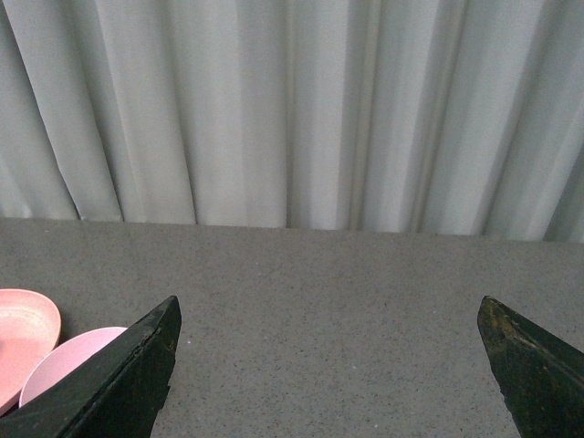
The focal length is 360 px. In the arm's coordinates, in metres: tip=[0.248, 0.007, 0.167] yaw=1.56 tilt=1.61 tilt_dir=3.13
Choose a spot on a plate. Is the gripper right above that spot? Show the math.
Plate: pixel (74, 351)
Spot straight below the gripper: below the image
Gap right in the image: about -0.247 m
Gap up in the image: about 0.201 m
Image right, in the arm's axes = (cos(yaw), sin(yaw)) = (cos(1.56), sin(1.56)) = (0.011, 1.000)
Image up, in the arm's axes = (-sin(yaw), cos(yaw)) = (-1.000, 0.011)
Move = gap right * image right + gap up * image up = -0.247 * (0.011, 1.000) + 0.201 * (-1.000, 0.011) = (-0.204, -0.245) m
Target = tip + move = (0.248, 0.007) + (-0.204, -0.245) = (0.044, -0.238) m
Distance to move = sqrt((-0.204)^2 + (-0.245)^2) = 0.319 m
Lined up (within 0.02 m)? 0.319 >= 0.02, so no
